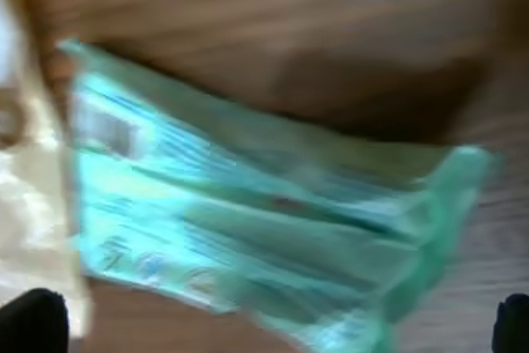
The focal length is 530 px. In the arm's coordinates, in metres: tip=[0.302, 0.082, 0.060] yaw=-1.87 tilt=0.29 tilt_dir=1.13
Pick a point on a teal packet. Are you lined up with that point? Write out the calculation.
Teal packet: pixel (282, 222)
Where the gripper would land: (334, 198)
Gap right in the picture ≈ -0.014 m
Gap up in the picture ≈ -0.009 m
Picture right, in the arm's axes = (cos(yaw), sin(yaw)) = (cos(-1.87), sin(-1.87)) = (-0.295, -0.956)
Picture up, in the arm's axes = (-sin(yaw), cos(yaw)) = (0.956, -0.295)
Move = gap right * picture right + gap up * picture up = -0.014 * (-0.295, -0.956) + (-0.009) * (0.956, -0.295) = (-0.004, 0.016) m
New position = tip + move = (0.302, 0.082) + (-0.004, 0.016) = (0.298, 0.098) m
Distance to move = sqrt((-0.004)^2 + 0.016^2) = 0.016 m
Lined up (within 0.02 m)? 0.016 < 0.02, so yes
